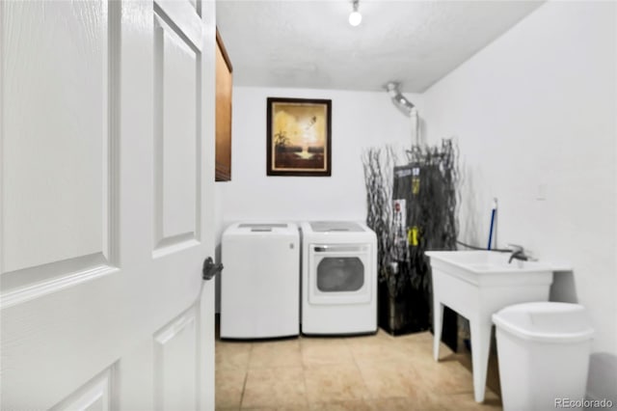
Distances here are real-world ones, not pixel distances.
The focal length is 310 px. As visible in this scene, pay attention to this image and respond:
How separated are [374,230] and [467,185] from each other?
0.91 metres

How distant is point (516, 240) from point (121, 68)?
7.75ft

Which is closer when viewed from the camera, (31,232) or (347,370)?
(31,232)

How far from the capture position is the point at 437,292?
2221 mm

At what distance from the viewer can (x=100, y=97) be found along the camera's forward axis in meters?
0.59

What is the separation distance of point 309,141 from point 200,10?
232 cm

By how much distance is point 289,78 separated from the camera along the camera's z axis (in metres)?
3.06

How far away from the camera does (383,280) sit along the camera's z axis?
2.86 meters

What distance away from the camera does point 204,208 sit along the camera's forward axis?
1071 mm

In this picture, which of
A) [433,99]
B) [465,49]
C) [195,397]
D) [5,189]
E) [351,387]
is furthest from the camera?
[433,99]

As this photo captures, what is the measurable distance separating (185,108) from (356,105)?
2731 millimetres

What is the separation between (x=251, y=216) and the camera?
3.28 meters

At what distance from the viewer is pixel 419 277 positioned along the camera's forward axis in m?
2.73

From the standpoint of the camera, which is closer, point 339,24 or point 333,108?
point 339,24

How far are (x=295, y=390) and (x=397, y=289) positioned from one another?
1.22m

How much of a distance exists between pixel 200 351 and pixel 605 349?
1915mm

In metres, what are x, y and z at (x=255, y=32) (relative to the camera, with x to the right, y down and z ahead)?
(-0.37, -1.23, 2.23)

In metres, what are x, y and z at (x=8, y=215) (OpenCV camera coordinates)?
(-0.41, 0.01, 0.42)

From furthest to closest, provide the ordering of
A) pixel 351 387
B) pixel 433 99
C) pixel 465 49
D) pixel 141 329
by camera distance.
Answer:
pixel 433 99
pixel 465 49
pixel 351 387
pixel 141 329

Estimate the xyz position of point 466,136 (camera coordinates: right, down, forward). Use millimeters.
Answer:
(1360, -595, 2709)

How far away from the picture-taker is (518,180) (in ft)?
6.91

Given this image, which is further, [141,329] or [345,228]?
[345,228]

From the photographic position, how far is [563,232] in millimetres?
1760
